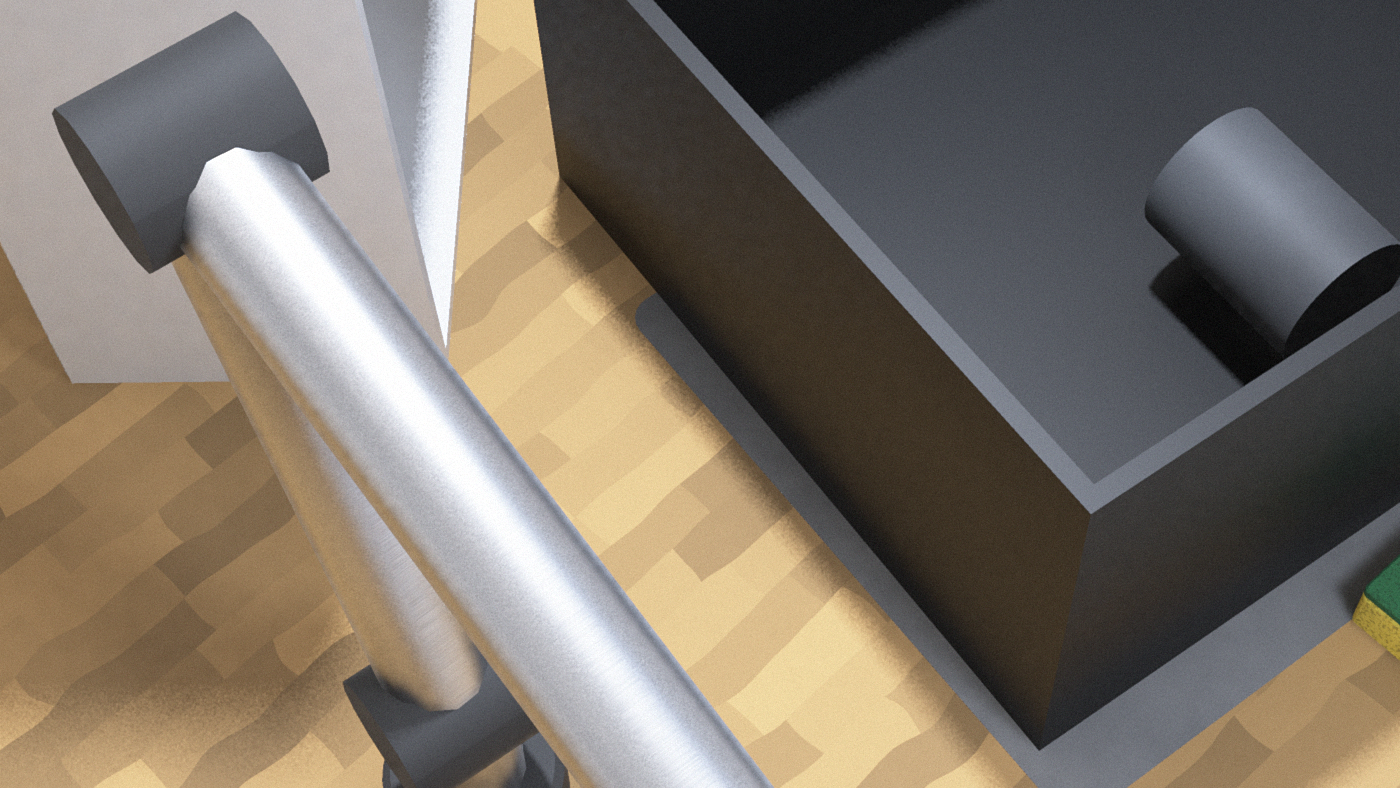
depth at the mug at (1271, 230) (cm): 106.6
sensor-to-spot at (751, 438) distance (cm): 112.6
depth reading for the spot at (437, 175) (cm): 120.7
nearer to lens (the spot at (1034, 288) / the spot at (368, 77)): spot at (368, 77)
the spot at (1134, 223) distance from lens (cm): 118.2
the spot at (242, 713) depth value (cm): 105.9
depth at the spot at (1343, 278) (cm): 105.4
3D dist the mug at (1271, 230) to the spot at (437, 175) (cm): 42.8
